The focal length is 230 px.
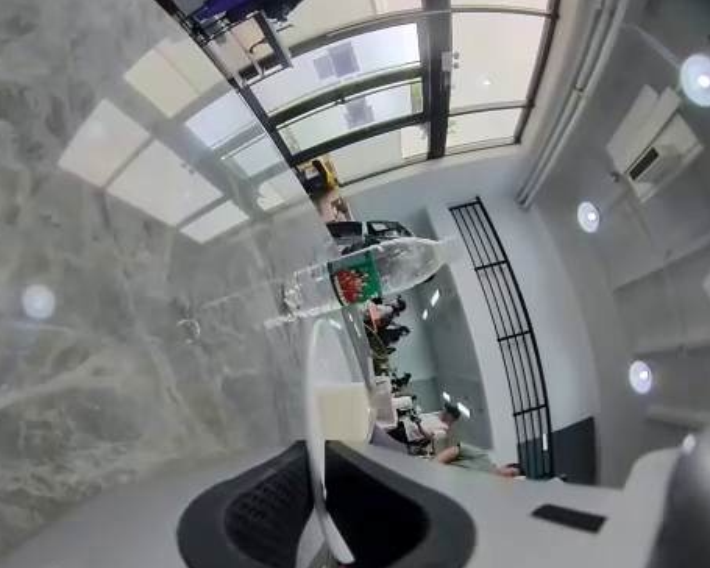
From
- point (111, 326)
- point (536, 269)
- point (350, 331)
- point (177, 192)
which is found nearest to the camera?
point (111, 326)

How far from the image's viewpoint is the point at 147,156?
0.130 meters

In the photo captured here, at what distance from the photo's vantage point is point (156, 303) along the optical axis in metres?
0.112

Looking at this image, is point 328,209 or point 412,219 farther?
point 412,219

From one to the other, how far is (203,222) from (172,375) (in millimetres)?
136

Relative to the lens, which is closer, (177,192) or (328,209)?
(177,192)

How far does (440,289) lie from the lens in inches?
222.59

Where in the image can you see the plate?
(317, 392)

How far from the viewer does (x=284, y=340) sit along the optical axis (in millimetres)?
263

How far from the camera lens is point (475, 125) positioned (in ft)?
12.638

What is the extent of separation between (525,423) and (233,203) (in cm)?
570.8

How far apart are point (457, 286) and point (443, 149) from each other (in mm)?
2629

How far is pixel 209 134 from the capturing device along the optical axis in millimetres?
228

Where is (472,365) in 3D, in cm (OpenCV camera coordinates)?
(245.7, 161.1, 450.5)

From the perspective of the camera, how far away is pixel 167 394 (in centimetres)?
9.8

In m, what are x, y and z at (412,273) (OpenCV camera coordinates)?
(0.070, -0.013, 0.287)

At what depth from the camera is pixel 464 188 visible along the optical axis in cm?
486.1

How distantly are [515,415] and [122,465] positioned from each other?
5.572 metres
